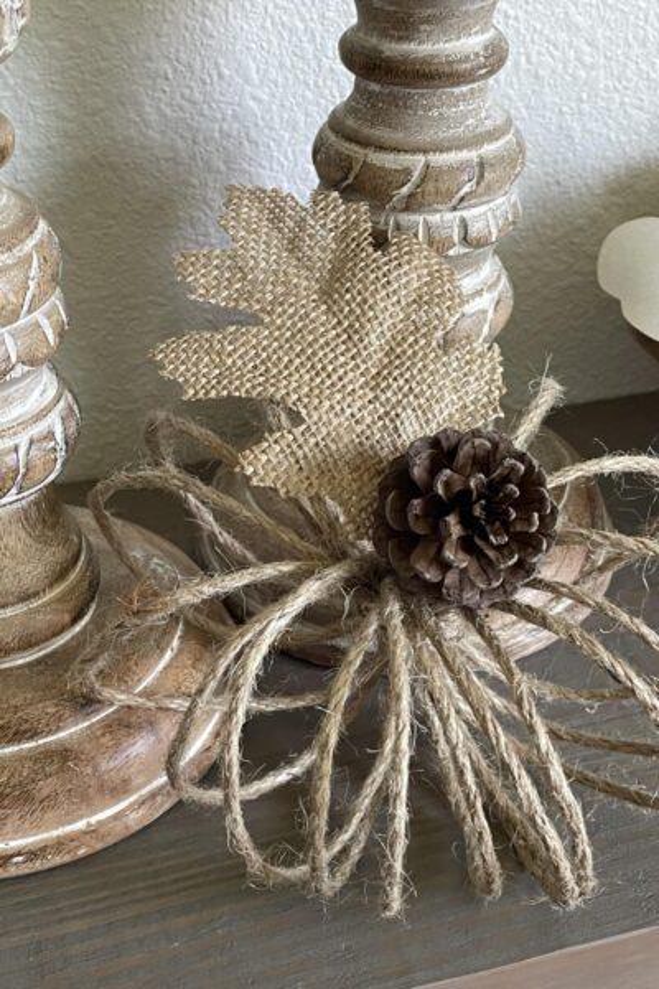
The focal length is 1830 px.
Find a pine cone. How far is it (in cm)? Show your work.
Position in the image: (465, 518)
Edge pixels: (374, 533), (552, 503)
Apparent size = sqrt((552 - 374)**2 + (533 - 503)**2) = 181 px
True size ~ 4.3 cm
Depth = focal length * true size / apparent size = 1830 * 4.3 / 181 = 43.5 cm
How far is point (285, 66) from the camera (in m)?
0.581
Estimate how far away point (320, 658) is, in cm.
53.5
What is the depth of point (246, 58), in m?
0.576
